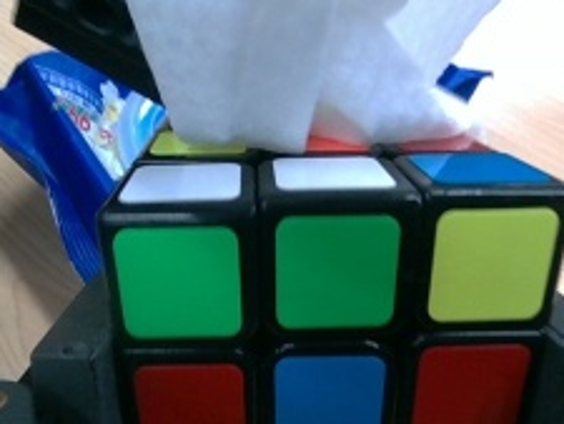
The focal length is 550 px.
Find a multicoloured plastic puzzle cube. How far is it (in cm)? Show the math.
Location: (334, 277)
Endpoints: (115, 331), (536, 351)
Span in the image = √((536 - 115)² + (351 - 331)²) = 421 px
Physical span ≈ 5.8 cm
Distance from the camera = focal length × physical span / span in the image = 550 × 5.8 / 421 = 7.6 cm
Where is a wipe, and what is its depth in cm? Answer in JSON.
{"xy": [297, 48], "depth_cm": 7.8}
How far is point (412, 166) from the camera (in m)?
0.075
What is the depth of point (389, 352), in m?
0.075
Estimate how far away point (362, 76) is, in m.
0.091
